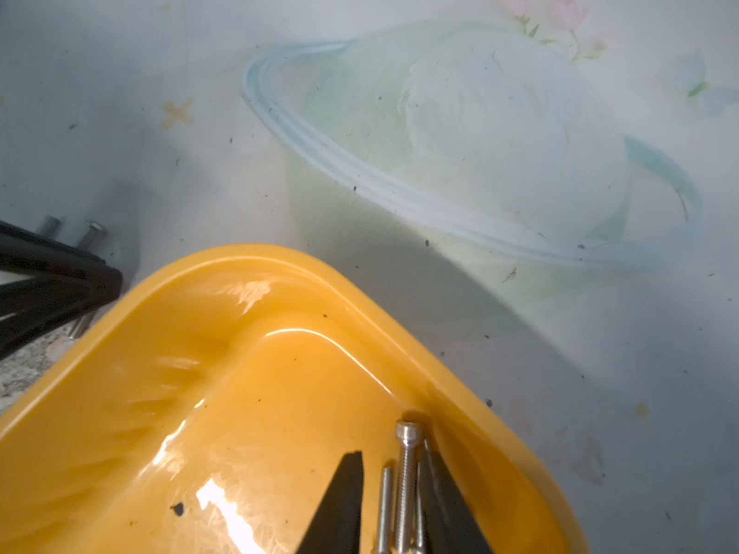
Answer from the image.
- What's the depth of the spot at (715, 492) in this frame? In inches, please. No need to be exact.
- Its depth is about 5 inches.
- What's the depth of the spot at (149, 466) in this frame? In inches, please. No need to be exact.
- Its depth is about 6 inches.
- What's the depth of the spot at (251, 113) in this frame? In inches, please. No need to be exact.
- Its depth is about 8 inches.
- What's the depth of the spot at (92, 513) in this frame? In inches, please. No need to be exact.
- Its depth is about 5 inches.
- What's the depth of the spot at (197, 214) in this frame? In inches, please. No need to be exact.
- Its depth is about 7 inches.
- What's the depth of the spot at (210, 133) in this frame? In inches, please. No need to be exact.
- Its depth is about 8 inches.
